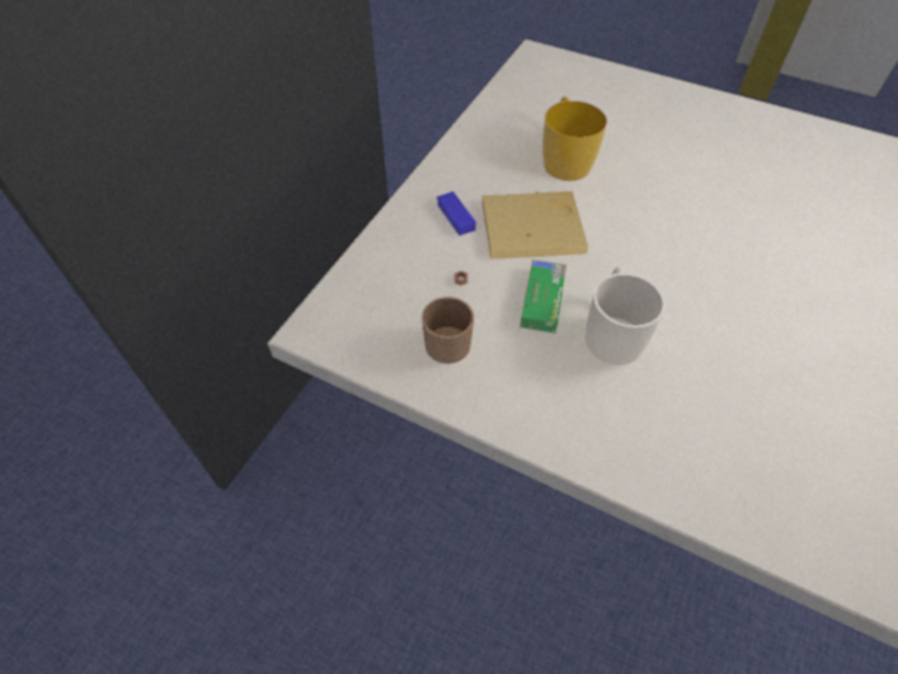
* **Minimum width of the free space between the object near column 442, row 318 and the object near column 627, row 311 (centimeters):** 12.2
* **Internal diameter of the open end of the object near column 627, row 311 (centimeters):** 6.7
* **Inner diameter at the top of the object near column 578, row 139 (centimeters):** 7.9
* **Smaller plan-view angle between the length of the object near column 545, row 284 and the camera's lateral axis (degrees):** 78
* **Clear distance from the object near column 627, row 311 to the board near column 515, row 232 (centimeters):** 7.3
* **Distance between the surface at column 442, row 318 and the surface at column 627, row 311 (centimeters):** 20.7
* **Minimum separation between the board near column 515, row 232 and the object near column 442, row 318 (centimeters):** 11.3
